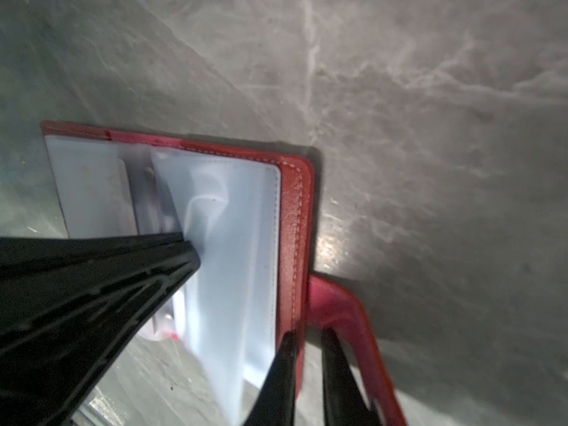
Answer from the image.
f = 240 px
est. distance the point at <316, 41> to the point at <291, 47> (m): 0.008
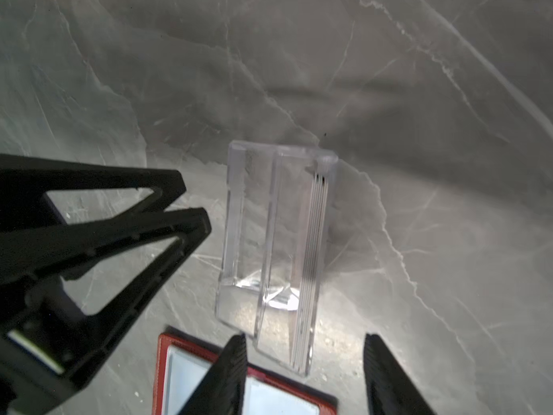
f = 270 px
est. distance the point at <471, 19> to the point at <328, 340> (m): 0.210
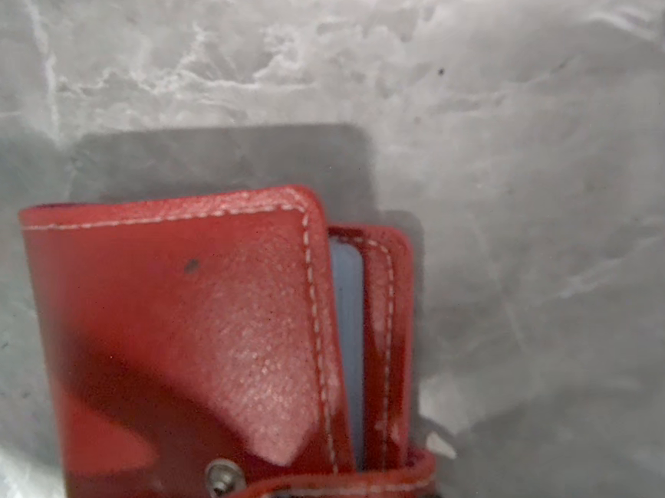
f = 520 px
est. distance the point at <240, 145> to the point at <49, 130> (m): 0.051
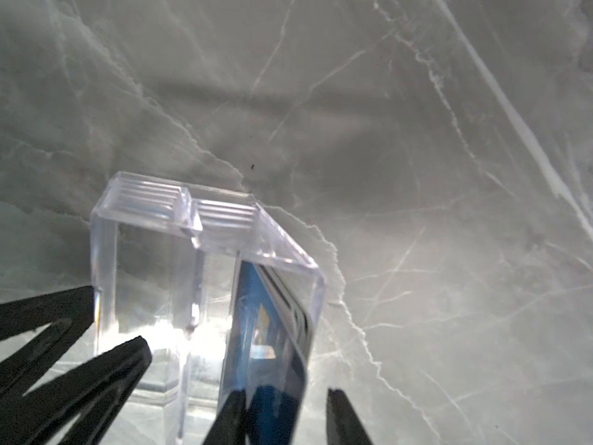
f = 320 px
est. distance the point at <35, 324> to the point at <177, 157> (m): 0.074
